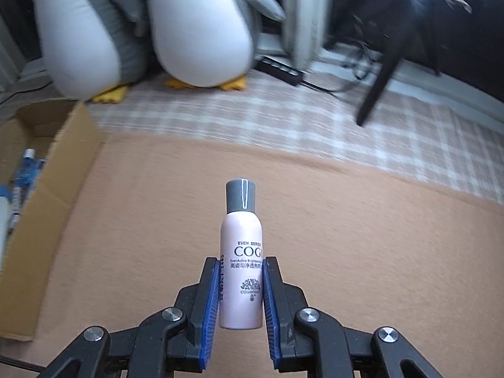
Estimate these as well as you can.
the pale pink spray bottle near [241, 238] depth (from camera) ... 5 inches.
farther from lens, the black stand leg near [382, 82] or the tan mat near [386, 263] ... The black stand leg.
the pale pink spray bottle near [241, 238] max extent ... 3 inches.
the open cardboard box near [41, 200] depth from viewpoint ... 7 inches.
